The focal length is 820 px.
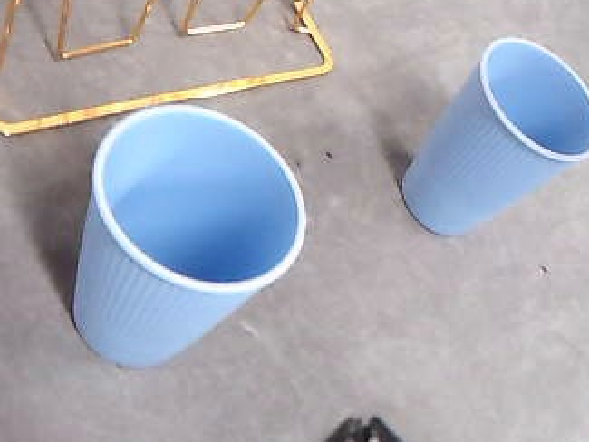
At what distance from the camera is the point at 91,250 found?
320 mm

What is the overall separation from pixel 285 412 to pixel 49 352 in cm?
11.5

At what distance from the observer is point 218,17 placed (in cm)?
54.0

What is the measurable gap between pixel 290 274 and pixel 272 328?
1.47 inches

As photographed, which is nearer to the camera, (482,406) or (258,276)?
(258,276)

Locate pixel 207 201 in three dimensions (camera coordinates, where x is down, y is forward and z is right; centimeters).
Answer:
(-0.8, 37.2, -3.9)

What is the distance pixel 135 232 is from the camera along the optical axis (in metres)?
0.387

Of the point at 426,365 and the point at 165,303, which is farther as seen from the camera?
the point at 426,365

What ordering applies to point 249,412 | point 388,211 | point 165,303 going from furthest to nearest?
point 388,211
point 249,412
point 165,303

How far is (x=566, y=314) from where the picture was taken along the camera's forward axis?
52.9 cm

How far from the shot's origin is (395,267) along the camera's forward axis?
1.609ft

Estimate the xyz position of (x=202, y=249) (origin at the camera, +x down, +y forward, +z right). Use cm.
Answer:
(1.3, 39.2, -4.3)

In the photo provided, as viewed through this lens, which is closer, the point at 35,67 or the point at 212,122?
the point at 212,122

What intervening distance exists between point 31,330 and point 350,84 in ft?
0.908

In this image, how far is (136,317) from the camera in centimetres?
33.3

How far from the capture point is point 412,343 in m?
0.464

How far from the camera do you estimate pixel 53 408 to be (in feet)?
1.200

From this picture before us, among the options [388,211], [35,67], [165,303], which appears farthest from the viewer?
[388,211]

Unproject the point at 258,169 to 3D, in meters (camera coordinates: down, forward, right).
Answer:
(-0.022, 0.351, -0.015)

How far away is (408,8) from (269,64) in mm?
153

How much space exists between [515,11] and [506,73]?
9.45 inches

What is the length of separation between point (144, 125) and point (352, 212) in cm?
19.7

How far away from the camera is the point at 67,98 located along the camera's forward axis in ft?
1.497
